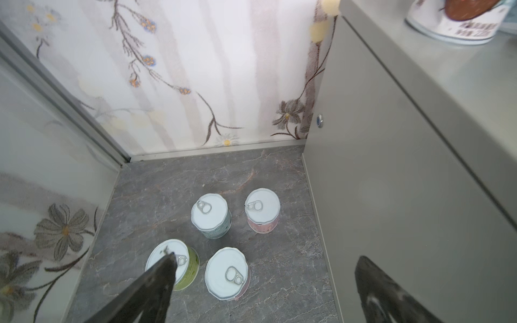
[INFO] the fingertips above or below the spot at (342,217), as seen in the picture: below
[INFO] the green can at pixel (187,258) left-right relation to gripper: left
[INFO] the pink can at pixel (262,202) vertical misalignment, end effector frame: down 16.1 cm
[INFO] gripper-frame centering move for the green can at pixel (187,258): left 13.7 cm, down 20.9 cm
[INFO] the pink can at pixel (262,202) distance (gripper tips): 29.2 cm
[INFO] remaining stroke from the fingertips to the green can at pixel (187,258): 15.7 cm
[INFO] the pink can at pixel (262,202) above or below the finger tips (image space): above
